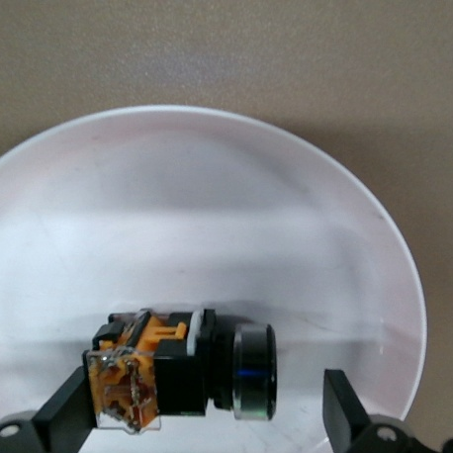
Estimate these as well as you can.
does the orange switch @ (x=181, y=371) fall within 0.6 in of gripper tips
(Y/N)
N
